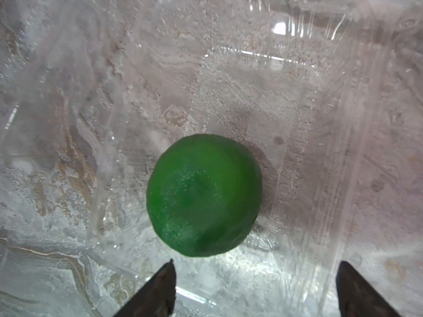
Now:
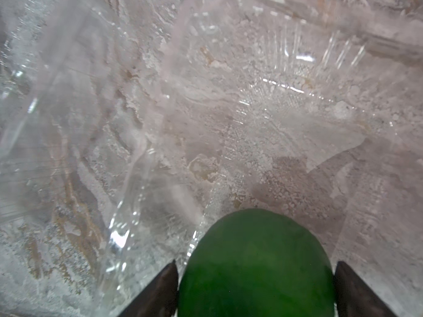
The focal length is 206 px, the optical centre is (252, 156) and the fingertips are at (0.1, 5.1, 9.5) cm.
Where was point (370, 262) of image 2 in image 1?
[300, 179]
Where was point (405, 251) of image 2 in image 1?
[326, 167]
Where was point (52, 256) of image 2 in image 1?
[55, 196]
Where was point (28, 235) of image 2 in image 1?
[35, 181]
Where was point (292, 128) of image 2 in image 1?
[240, 80]
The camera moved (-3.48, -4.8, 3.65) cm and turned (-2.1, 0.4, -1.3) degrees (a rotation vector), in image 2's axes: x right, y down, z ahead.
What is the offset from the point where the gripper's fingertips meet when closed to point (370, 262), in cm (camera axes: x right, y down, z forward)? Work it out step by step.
Match in image 1: (300, 179)
Lens distortion: small
Without the rotation = (300, 179) rotated by (2.1, -0.4, 1.3) degrees = (298, 172)
Disparity in y = 172 − 262 = -90 px
Pixels from centre = 172 − 156 = 16 px
Depth = (focal length × move down − pixels from centre × move ahead) ÷ disparity = (206 × (-4.8) − 16 × 3.65) ÷ (-90) = (-988.8 − 58.4) ÷ (-90) = -1047.2 ÷ (-90) = 11.6 cm
Right of the camera ≈ 6.6 cm
Down from the camera ≈ 5.6 cm
Offset = (right, down, depth) − fingertips = (6.6, 5.6, 11.6) − (0.1, 5.1, 9.5) = (6.5, 0.5, 2.1) cm
If I closed now, would that point be between the fingertips? no
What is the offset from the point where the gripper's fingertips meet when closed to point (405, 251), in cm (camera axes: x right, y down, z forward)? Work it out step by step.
Match in image 1: (326, 167)
Lens distortion: small
Without the rotation = (326, 167) rotated by (2.1, -0.4, 1.3) degrees = (324, 161)
Disparity in y = 161 − 251 = -90 px
Pixels from centre = 161 − 156 = 5 px
Depth = (focal length × move down − pixels from centre × move ahead) ÷ disparity = (206 × (-4.8) − 5 × 3.65) ÷ (-90) = (-988.8 − 18.25) ÷ (-90) = -1007.05 ÷ (-90) = 11.2 cm
Right of the camera ≈ 8.3 cm
Down from the camera ≈ 4.8 cm
Offset = (right, down, depth) − fingertips = (8.3, 4.8, 11.2) − (0.1, 5.1, 9.5) = (8.2, -0.3, 1.7) cm
If I closed now, would that point be between the fingertips? no
